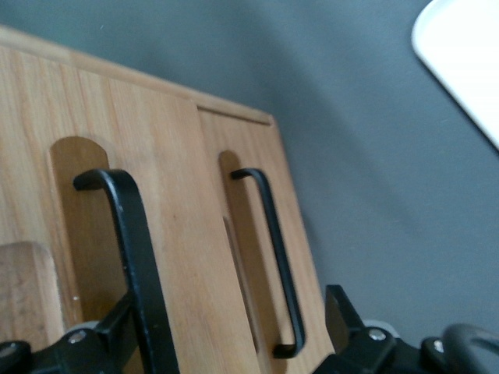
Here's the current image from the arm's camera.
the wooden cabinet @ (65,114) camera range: 6 inches.
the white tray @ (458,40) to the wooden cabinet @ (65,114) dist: 13 inches.
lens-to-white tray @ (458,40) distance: 11 inches.
